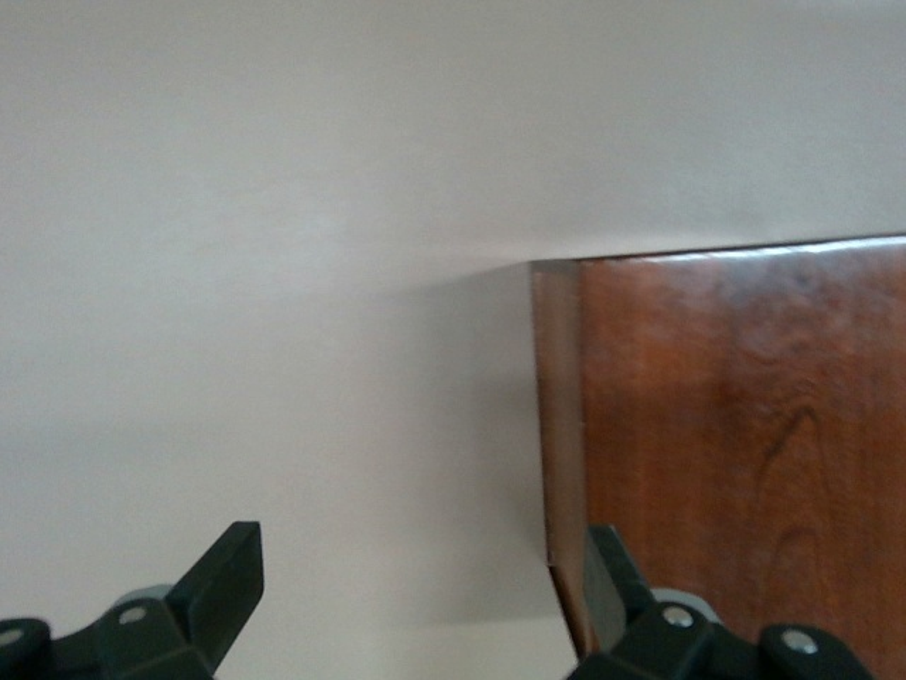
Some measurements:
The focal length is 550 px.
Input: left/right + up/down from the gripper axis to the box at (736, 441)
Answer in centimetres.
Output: Go 20.6 centimetres right and 2.4 centimetres down.
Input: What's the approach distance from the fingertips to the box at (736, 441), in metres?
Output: The box at (736, 441): 0.218 metres.
